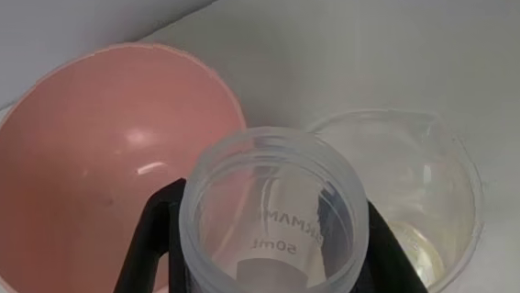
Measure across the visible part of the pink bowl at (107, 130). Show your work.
Real size: about 15.1 cm
Edges: (2, 283), (178, 50)
Apparent size = sqrt((178 - 2)^2 + (283 - 50)^2) = 292 px
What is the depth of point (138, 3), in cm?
39.9
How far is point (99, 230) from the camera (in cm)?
36.5
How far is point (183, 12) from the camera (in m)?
0.419
